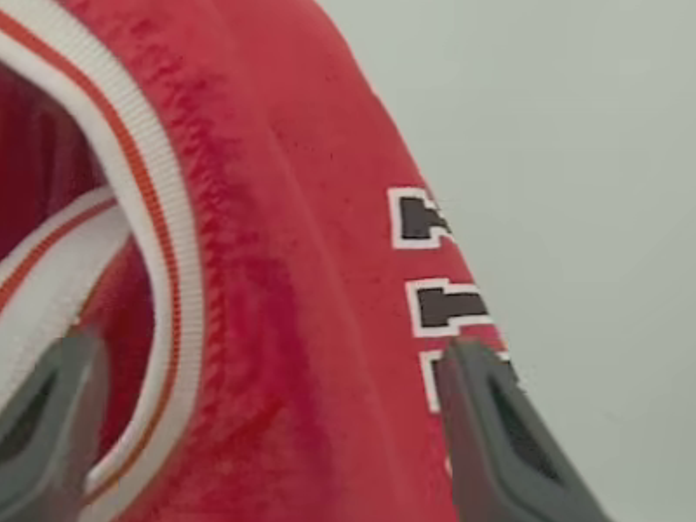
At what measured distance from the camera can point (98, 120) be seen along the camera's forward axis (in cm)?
13.2

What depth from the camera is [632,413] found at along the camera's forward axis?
721mm

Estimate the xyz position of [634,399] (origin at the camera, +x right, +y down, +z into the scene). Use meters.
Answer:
(0.233, 0.114, 0.715)

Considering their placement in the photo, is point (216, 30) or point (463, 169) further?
point (463, 169)

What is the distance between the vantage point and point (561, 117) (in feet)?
2.179

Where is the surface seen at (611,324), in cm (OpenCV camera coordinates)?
(20.9, 5.1, 70.2)

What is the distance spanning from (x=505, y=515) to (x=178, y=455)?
0.072 meters

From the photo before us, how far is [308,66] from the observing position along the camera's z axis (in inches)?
6.83

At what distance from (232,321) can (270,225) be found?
0.056 feet

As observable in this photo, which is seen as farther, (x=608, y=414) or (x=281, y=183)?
(x=608, y=414)

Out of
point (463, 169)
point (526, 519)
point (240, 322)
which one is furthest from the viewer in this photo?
point (463, 169)

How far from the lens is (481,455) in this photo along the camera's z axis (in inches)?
3.62

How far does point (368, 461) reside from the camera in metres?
0.149

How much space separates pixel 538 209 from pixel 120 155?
23.52 inches

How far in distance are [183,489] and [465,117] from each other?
23.17 inches

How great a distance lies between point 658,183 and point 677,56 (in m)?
0.091

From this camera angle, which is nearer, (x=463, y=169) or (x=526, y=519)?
(x=526, y=519)

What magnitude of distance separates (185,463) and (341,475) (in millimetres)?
27

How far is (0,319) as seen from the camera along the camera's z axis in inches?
5.62

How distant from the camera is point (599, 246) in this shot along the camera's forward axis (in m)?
0.685

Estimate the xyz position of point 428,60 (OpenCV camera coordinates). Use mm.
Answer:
(62, -160, 700)

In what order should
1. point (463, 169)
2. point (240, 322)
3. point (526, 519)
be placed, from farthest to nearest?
point (463, 169), point (240, 322), point (526, 519)

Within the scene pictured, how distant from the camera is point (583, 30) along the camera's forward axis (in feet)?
2.079
